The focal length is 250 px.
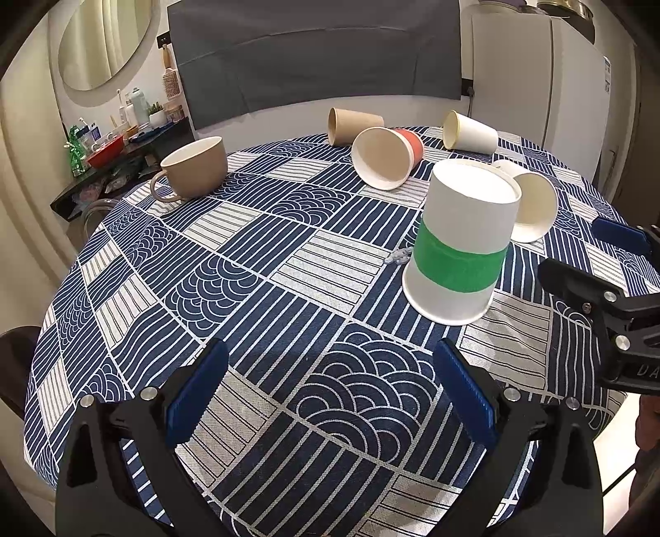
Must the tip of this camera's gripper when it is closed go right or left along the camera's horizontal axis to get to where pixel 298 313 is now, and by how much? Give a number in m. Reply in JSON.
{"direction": "left", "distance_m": 0.022}

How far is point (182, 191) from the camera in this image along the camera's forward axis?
0.307 metres

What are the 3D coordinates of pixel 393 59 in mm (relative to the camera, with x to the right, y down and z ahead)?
(255, -836, 731)

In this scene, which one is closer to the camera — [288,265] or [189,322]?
[189,322]

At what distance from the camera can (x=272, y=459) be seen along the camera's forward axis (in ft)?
0.357

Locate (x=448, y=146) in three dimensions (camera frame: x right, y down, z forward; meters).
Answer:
(0.213, -0.220, 0.381)

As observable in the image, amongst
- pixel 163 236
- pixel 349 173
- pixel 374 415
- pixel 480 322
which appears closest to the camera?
pixel 374 415

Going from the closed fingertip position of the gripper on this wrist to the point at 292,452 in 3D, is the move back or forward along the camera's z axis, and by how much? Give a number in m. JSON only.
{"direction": "back", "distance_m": 0.018}

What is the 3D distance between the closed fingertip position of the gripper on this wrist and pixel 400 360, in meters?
0.052

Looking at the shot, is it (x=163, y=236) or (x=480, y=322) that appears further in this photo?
(x=163, y=236)

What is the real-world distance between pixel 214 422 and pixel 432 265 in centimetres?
16.4

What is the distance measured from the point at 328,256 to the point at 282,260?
40 mm

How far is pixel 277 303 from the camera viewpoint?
0.610ft

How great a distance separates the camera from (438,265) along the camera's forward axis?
0.454 ft

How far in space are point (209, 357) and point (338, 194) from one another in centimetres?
23.9

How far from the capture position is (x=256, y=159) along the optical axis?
0.407 meters

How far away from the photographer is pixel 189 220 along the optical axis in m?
0.285

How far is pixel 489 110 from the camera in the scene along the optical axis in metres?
0.790

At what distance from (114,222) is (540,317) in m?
0.605

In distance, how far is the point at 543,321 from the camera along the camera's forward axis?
0.145 metres

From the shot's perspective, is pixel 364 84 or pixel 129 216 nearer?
pixel 129 216

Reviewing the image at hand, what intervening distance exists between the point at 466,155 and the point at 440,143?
0.215 feet

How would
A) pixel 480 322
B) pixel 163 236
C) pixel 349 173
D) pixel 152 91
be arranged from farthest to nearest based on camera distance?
pixel 152 91, pixel 349 173, pixel 163 236, pixel 480 322

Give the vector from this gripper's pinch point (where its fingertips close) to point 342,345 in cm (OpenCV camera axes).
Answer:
(0.8, 1.4, 2.8)

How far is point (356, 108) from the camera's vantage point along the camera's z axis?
88.0cm

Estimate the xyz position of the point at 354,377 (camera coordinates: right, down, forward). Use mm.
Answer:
(15, 65, 142)

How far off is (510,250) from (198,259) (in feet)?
1.010
